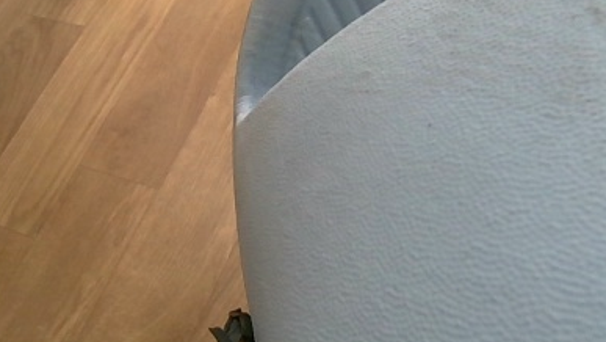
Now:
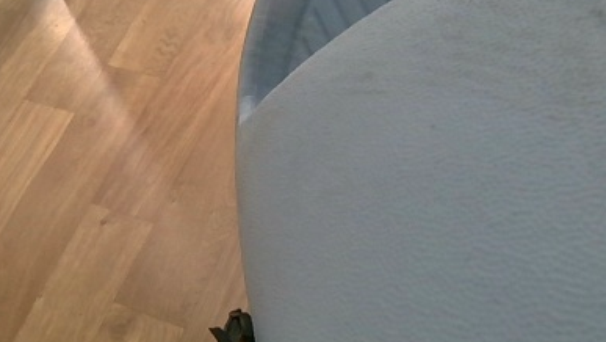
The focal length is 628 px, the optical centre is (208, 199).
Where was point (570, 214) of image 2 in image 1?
moved
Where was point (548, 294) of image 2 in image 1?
moved
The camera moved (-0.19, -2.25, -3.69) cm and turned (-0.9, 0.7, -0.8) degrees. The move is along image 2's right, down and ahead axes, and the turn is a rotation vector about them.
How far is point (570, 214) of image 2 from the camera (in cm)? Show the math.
In image 1: it moved, so can't triangulate
Depth ≈ 6.2 cm
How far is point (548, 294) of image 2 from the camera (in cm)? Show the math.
In image 1: it moved, so can't triangulate
Depth ≈ 6.2 cm
